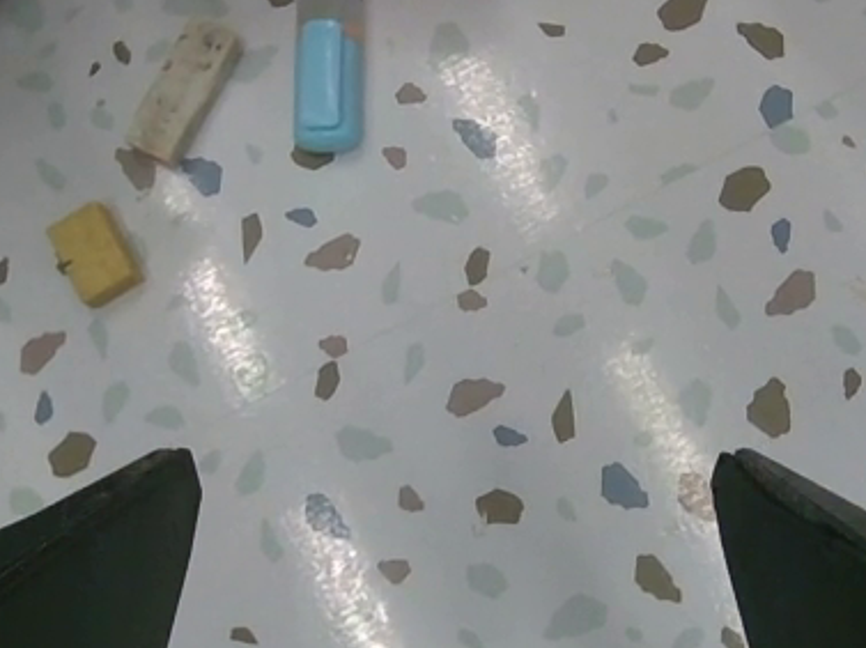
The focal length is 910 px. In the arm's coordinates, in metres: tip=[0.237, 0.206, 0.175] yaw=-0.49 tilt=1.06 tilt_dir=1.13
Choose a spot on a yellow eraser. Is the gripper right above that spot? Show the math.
Yellow eraser: at (90, 247)
Spot straight below the gripper: (500, 502)
Gap right in the picture ≈ -0.146 m
Gap up in the picture ≈ 0.090 m
Picture right, in the arm's axes = (cos(yaw), sin(yaw)) = (cos(-0.49), sin(-0.49)) = (0.882, -0.471)
Picture up, in the arm's axes = (-sin(yaw), cos(yaw)) = (0.471, 0.882)
Move = gap right * picture right + gap up * picture up = -0.146 * (0.882, -0.471) + 0.090 * (0.471, 0.882) = (-0.086, 0.148) m
New position = tip + move = (0.237, 0.206) + (-0.086, 0.148) = (0.151, 0.354) m
Distance to move = sqrt((-0.086)^2 + 0.148^2) = 0.171 m
Lined up (within 0.02 m)? 0.171 >= 0.02, so no
